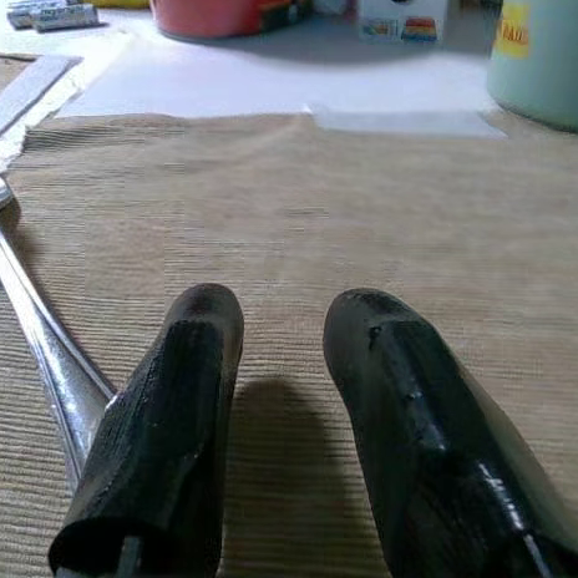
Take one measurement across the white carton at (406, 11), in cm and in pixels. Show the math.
True size ≈ 4.8 cm
Edge pixels: (358, 11), (447, 11)
Apparent size = 447 - 358 = 89 px
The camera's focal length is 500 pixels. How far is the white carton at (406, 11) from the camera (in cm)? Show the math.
Depth = focal length * true size / apparent size = 500 * 4.8 / 89 = 27.0 cm
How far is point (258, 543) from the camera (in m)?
0.087
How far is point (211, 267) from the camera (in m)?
0.145
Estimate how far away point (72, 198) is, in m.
0.179
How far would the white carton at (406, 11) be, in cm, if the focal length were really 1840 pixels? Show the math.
Depth = focal length * true size / apparent size = 1840 * 4.8 / 89 = 99.2 cm
